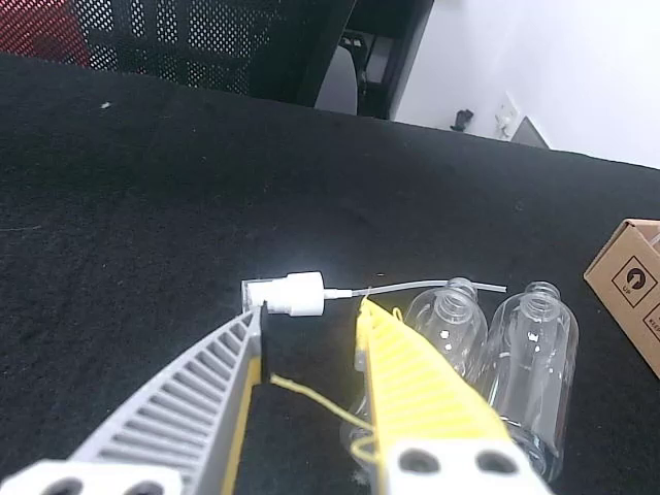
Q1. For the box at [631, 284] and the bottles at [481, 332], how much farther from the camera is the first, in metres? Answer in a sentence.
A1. The box at [631, 284] is more remote from the camera than the bottles at [481, 332] by 0.073 m.

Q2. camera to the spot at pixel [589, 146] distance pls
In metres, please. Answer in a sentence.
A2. In this image, the depth of the spot at pixel [589, 146] is roughly 1.307 m.

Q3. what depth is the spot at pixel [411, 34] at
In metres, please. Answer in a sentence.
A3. The z-distance from the camera to the spot at pixel [411, 34] is 1.990 m.

